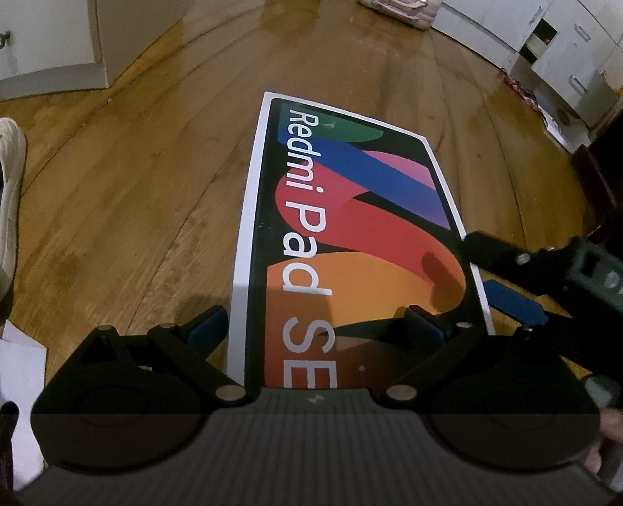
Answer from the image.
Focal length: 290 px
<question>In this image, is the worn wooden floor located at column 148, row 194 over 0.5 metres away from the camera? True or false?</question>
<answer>False</answer>
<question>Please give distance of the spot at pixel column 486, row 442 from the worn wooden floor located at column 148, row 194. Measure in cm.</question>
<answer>27.7 centimetres</answer>
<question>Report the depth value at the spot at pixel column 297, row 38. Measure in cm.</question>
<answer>45.2 centimetres</answer>
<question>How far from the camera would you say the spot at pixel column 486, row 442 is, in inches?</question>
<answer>1.5 inches</answer>
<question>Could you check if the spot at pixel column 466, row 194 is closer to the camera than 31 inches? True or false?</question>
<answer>True</answer>
